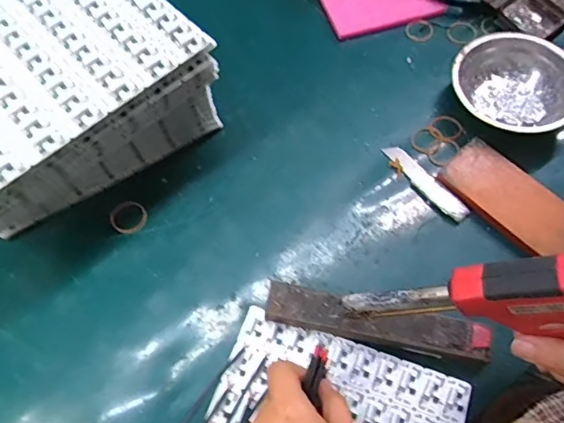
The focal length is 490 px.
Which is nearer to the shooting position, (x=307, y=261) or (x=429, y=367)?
(x=429, y=367)

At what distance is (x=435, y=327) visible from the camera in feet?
1.341

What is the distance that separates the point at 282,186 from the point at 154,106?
150mm

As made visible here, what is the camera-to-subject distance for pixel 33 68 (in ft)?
1.353

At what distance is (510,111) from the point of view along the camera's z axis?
51.1 centimetres

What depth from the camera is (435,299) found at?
1.105 ft

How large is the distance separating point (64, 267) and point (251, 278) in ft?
0.586

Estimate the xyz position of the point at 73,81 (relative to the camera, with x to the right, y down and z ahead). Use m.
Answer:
(-0.170, -0.106, 0.404)

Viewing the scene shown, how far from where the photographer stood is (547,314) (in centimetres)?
30.0

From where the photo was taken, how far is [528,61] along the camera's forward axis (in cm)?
52.3

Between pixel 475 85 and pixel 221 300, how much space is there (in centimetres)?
35.6

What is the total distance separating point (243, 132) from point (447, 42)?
0.867 feet

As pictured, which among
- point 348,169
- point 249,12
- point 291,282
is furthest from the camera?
point 249,12

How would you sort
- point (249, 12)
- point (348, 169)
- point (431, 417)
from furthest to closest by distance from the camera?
point (249, 12)
point (348, 169)
point (431, 417)

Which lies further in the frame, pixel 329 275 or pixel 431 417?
pixel 329 275

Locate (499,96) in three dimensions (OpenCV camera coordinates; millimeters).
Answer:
(237, -125, 528)

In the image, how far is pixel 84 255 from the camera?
0.474m

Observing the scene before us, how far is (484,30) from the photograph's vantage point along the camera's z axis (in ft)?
1.879

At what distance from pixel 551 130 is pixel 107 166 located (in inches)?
17.27

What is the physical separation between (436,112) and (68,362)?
439 millimetres

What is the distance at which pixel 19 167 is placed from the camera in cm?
37.1

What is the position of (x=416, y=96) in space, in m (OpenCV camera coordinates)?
(0.151, -0.129, 0.545)
